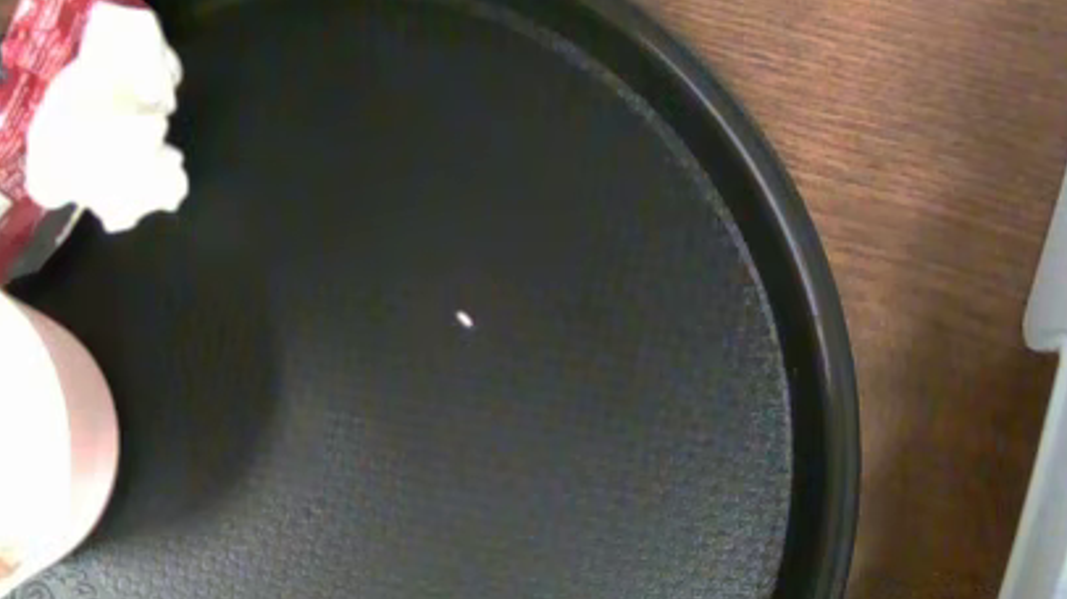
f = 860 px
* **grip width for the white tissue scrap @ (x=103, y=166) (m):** 0.041
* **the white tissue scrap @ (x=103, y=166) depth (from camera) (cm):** 28.3
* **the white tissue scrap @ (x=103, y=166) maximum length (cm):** 7.2
